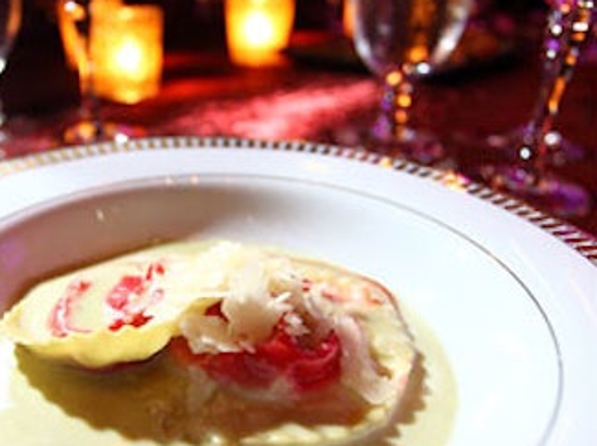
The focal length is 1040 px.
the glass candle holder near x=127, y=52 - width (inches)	2.3
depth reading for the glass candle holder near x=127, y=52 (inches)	24.3
